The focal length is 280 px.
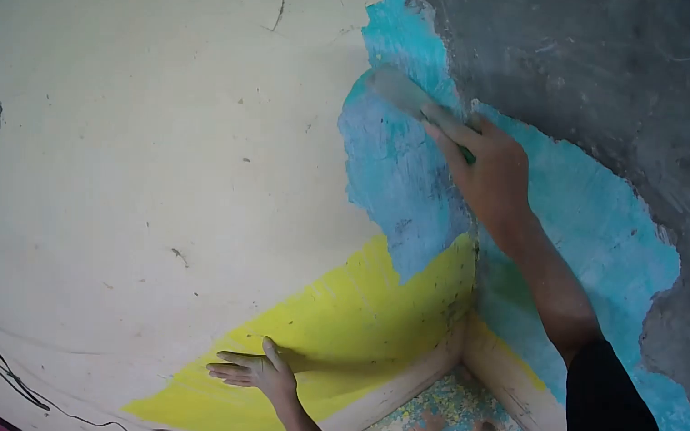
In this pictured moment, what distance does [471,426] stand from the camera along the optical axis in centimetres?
106.8

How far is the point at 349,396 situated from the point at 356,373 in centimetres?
17.4

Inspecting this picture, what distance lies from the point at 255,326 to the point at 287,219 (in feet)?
0.650

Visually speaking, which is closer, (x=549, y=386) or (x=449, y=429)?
(x=549, y=386)

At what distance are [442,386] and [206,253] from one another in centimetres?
150.5

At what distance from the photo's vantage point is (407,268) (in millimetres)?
510

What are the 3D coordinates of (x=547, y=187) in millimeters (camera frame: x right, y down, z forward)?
(291, -43, 323)

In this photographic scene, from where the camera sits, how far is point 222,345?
385mm

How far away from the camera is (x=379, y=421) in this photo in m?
1.230

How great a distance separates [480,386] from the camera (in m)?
1.246

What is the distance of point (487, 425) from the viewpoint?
1.042 meters

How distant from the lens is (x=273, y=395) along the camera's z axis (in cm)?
40.5

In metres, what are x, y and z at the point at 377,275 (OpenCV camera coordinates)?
(0.056, 0.104, 0.478)

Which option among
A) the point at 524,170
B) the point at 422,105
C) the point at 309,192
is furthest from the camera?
the point at 309,192

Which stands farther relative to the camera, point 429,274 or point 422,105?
point 429,274

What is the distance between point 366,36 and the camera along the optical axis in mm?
255

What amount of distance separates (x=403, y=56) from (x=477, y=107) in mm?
144

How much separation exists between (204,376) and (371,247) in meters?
0.386

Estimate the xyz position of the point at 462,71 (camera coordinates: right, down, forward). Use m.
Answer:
(0.164, -0.201, 0.328)

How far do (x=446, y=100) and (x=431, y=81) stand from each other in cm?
4.0

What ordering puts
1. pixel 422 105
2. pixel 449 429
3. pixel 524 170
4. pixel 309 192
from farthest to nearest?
pixel 449 429, pixel 309 192, pixel 422 105, pixel 524 170

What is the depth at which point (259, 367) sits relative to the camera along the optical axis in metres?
0.425

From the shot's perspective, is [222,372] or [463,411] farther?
[463,411]
